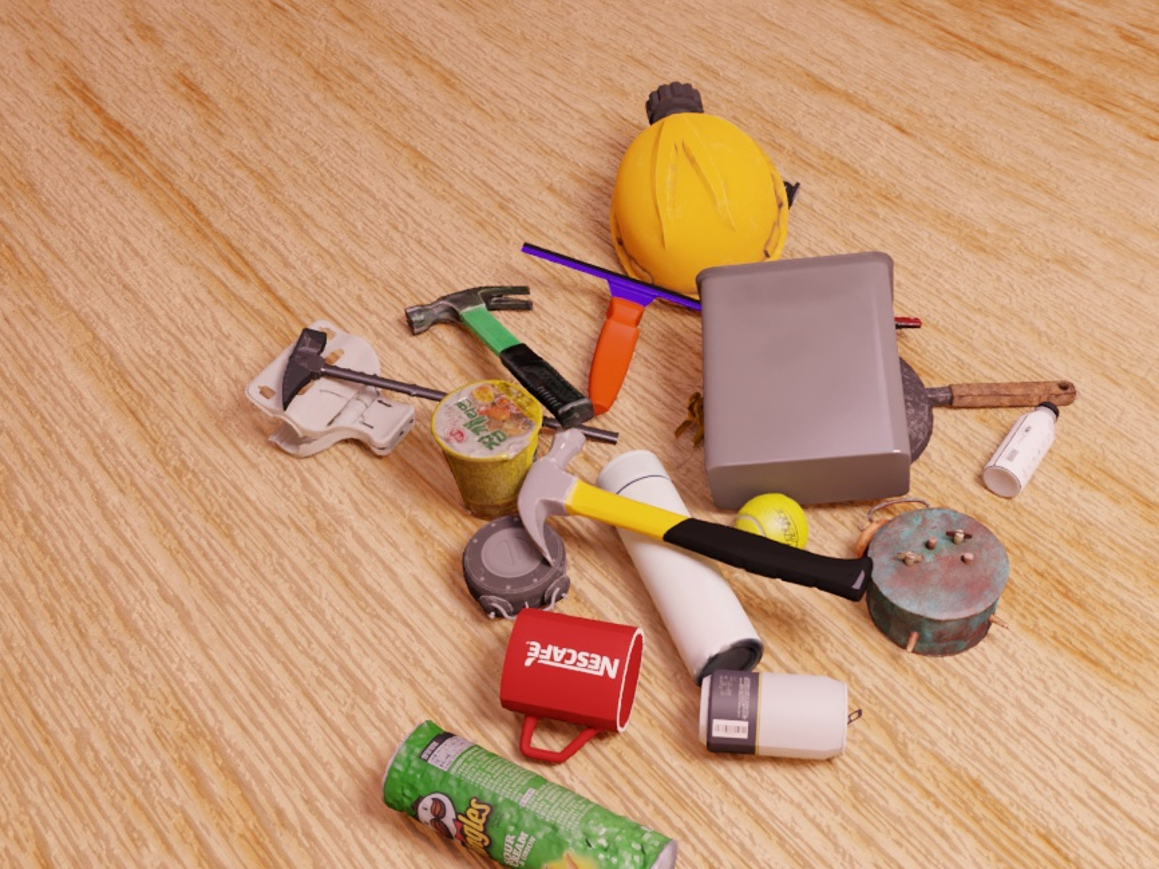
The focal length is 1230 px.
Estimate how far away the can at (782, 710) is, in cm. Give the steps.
Opposite edges: (699, 711), (849, 719)
Actual size parallel to the image plane ≈ 12.0 cm
Size in the image = √((849 − 699)² + (719 − 711)²) = 150 px
Distance from the camera = focal length × actual size ÷ size in the image = 1230 × 12.0 ÷ 150 = 98.4 cm
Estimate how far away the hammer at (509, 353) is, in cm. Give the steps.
Opposite edges: (411, 306), (592, 417)
Actual size parallel to the image plane ≈ 21.3 cm
Size in the image = √((592 − 411)² + (417 − 306)²) = 212 px
Distance from the camera = focal length × actual size ÷ size in the image = 1230 × 21.3 ÷ 212 = 123.6 cm
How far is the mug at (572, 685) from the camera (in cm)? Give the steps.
Opposite edges: (559, 613), (559, 763)
Actual size parallel to the image plane ≈ 12.1 cm
Size in the image = 763 − 613 = 150 px
Distance from the camera = focal length × actual size ÷ size in the image = 1230 × 12.1 ÷ 150 = 99.2 cm
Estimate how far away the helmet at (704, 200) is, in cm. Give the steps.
Opposite edges: (685, 82), (685, 294)
Actual size parallel to the image plane ≈ 23.5 cm
Size in the image = 294 − 82 = 212 px
Distance from the camera = focal length × actual size ÷ size in the image = 1230 × 23.5 ÷ 212 = 136.3 cm
